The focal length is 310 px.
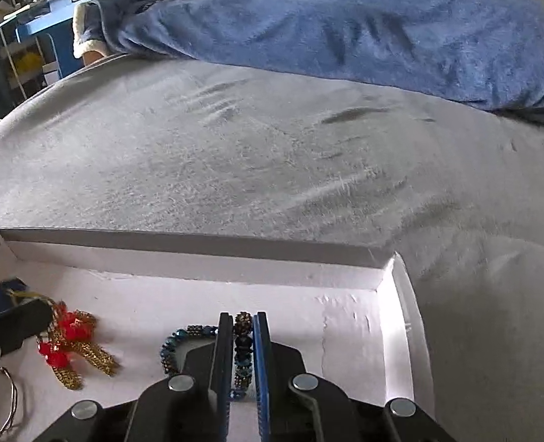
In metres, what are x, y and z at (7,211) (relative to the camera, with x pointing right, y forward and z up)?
(-0.288, 0.250, 0.018)

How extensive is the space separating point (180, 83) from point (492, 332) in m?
0.590

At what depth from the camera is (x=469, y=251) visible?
0.215 metres

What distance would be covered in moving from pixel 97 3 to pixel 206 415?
97.7 cm

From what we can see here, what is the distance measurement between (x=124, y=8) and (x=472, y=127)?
3.016ft

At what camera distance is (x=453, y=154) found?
338mm

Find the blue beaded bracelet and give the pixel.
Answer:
[188, 340]

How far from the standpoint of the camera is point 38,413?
11.0 cm

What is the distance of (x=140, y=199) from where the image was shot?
0.258 meters

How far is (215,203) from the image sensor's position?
0.254 metres

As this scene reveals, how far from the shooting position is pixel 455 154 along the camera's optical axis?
1.114 feet

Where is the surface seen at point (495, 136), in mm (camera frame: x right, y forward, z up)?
(383, 413, 151)

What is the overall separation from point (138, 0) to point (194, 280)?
0.981 meters

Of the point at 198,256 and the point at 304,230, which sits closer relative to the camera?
the point at 198,256

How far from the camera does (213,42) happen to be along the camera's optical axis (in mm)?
659

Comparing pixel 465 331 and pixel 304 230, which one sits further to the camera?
pixel 304 230

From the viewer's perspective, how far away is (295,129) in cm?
35.1

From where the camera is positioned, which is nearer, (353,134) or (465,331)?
(465,331)
